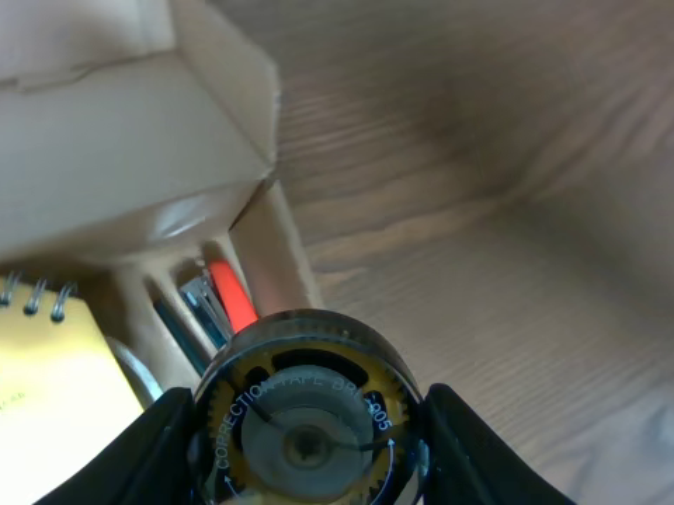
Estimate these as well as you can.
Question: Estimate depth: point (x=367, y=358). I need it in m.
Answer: The depth is 0.079 meters.

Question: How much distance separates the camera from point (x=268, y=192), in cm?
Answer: I'd estimate 16.6 centimeters.

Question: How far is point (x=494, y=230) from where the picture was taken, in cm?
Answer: Roughly 32.3 centimeters from the viewpoint.

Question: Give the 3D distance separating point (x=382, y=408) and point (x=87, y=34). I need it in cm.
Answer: Around 23.6 centimeters, point to point.

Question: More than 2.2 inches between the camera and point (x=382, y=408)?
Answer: yes

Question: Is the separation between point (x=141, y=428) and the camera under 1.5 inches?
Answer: no

